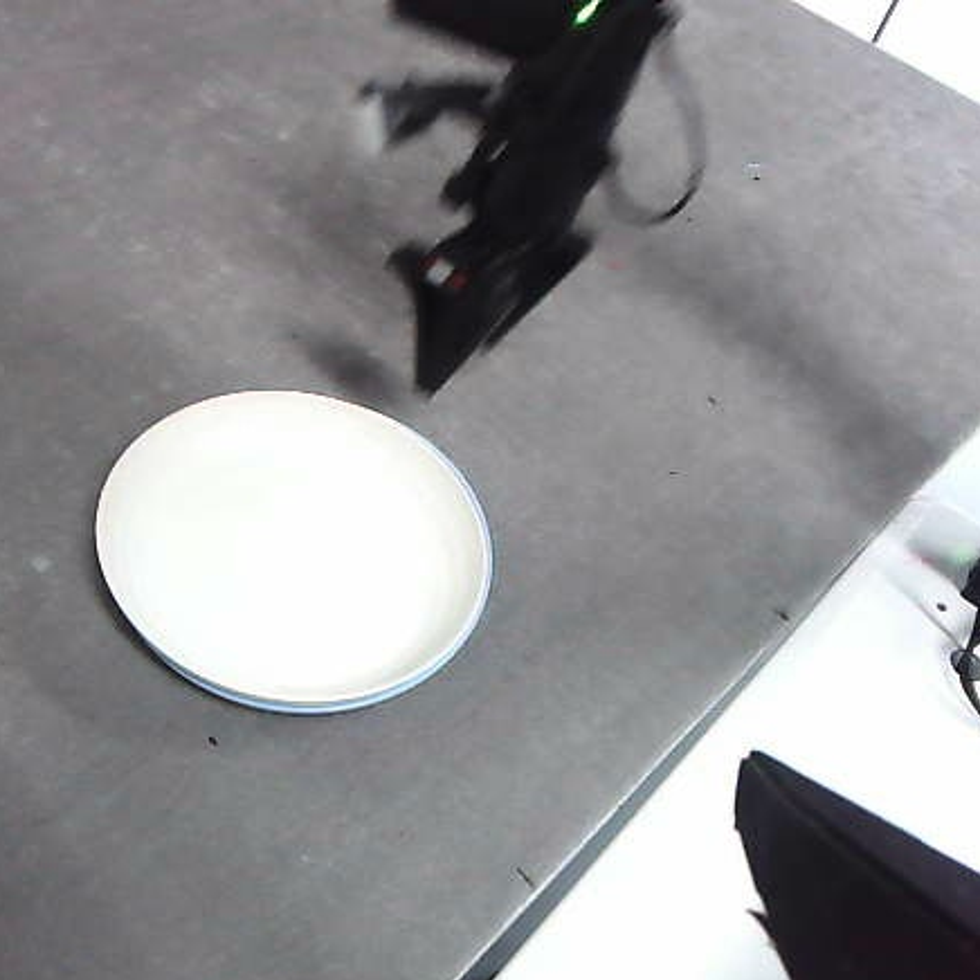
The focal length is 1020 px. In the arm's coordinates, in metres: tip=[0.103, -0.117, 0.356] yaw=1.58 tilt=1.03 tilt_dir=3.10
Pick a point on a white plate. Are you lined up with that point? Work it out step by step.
White plate: at (295, 547)
Going straight down, the gripper lands: below the picture
Offset right in the picture ~ -0.012 m
Offset up in the picture ~ 0.291 m
Picture right, in the arm's axes = (cos(yaw), sin(yaw)) = (cos(1.58), sin(1.58)) = (-0.009, 1.000)
Picture up, in the arm's axes = (-sin(yaw), cos(yaw)) = (-1.000, -0.009)
Move = offset right * picture right + offset up * picture up = -0.012 * (-0.009, 1.000) + 0.291 * (-1.000, -0.009) = (-0.291, -0.015) m
Target = tip + move = (0.103, -0.117) + (-0.291, -0.015) = (-0.188, -0.132) m
Distance to move = sqrt((-0.291)**2 + (-0.015)**2) = 0.291 m
Lined up (within 0.02 m)? 0.291 >= 0.02, so no
